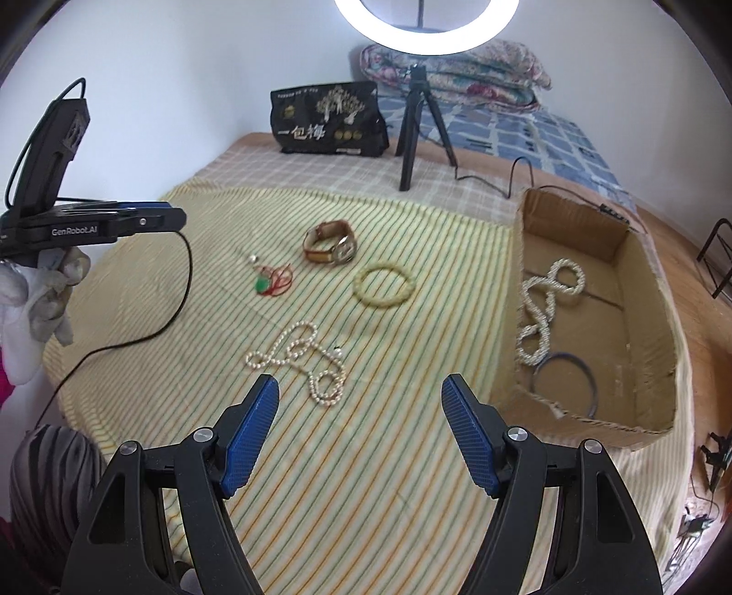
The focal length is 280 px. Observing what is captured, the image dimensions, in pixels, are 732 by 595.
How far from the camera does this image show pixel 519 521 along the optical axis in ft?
0.132

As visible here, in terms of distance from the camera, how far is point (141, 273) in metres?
0.328

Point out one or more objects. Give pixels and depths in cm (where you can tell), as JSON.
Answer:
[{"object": "cardboard box", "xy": [641, 366]}, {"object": "thick white bead chain", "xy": [547, 311]}, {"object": "blue ring", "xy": [565, 380]}, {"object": "striped cloth", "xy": [412, 458], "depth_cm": 17.5}, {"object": "green pendant", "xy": [263, 285], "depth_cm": 28.7}, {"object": "brown watch", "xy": [331, 243]}]

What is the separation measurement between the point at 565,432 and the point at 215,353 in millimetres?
302

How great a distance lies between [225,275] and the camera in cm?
30.4

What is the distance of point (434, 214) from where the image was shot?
1.087ft

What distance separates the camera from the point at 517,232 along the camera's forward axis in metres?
0.237

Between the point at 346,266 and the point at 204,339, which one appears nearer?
the point at 204,339

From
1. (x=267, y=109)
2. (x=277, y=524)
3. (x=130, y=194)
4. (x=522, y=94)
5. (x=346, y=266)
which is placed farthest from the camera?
(x=522, y=94)

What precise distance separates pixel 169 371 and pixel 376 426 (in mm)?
209

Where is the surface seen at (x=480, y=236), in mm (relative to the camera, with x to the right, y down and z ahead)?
(143, -81, 307)

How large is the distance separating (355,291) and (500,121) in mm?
880

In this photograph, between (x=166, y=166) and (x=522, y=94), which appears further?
(x=522, y=94)

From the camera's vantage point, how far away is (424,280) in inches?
10.75

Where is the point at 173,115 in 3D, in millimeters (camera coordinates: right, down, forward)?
(-405, -410, 406)

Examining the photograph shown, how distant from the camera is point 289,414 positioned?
202 millimetres

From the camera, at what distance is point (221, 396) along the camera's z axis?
214 mm

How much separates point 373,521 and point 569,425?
0.144m
